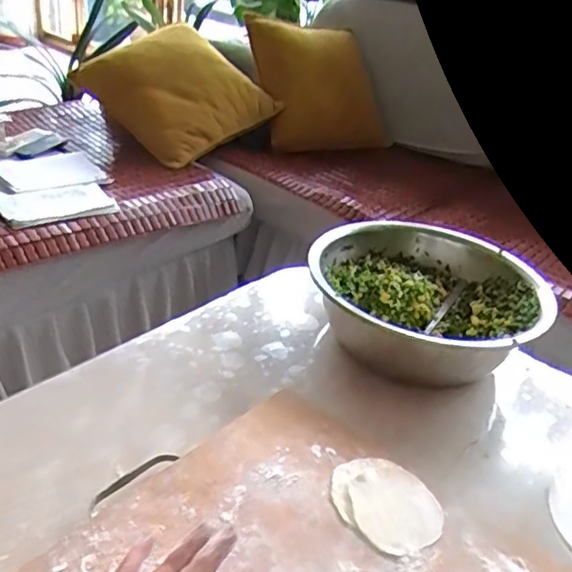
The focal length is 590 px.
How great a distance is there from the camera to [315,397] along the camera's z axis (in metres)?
0.606

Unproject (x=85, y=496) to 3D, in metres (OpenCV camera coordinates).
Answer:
(-0.163, 0.171, 0.480)

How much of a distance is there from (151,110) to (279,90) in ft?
1.112

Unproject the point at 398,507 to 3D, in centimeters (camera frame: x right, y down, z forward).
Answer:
(9.1, 17.9, 47.9)

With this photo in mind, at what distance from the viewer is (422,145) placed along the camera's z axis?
162.9 cm

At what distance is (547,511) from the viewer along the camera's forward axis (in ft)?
1.738

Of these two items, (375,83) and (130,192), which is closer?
(130,192)

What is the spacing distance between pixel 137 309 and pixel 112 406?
68.1cm

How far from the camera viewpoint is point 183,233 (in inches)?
46.90

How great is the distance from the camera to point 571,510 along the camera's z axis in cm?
53.1

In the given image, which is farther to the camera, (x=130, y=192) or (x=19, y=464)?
(x=130, y=192)

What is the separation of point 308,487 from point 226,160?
1068 millimetres

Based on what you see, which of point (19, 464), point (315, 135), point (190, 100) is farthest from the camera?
point (315, 135)

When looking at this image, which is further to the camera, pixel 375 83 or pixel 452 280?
pixel 375 83

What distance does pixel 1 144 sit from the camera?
129.8 centimetres

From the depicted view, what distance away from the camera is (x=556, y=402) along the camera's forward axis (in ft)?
2.147

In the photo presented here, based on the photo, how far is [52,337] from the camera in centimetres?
101.0

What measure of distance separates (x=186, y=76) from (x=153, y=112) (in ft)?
0.387

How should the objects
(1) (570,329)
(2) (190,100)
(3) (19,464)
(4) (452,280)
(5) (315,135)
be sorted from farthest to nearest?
(5) (315,135)
(2) (190,100)
(1) (570,329)
(4) (452,280)
(3) (19,464)

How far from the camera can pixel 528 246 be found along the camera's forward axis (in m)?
1.169

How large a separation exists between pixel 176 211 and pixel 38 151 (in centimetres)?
39.4

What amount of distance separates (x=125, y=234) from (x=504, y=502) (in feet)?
2.583

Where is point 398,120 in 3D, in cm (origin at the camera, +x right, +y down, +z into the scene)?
(30.7, -44.9, 161.6)
